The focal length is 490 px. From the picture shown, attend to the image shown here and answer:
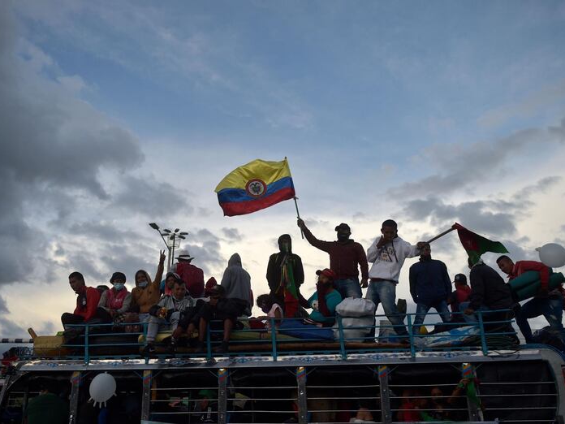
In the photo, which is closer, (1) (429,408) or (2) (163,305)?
(1) (429,408)

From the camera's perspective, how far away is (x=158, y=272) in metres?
10.4

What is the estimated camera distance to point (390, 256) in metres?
9.46

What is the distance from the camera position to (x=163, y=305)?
9622 millimetres

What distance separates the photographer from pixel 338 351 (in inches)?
339

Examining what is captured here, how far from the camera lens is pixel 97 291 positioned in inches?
408

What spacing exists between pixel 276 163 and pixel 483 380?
6.55m

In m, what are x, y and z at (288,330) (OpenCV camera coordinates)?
(0.11, 2.17, 9.01)

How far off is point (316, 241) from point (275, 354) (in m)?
2.75

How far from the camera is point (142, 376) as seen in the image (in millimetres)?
9364

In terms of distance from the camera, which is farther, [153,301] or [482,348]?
[153,301]

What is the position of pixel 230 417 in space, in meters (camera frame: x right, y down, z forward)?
(-0.92, 3.66, 8.83)

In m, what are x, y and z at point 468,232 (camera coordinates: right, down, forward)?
(3.73, 0.42, 9.81)

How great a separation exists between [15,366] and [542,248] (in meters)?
10.5

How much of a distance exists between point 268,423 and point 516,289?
4933mm

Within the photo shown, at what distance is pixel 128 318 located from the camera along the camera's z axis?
10347 mm

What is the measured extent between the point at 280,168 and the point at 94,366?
5.81 metres

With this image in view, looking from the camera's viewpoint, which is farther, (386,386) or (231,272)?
(231,272)

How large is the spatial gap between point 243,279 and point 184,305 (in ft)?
4.52

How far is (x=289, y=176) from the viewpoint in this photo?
458 inches

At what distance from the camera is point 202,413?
9650 millimetres
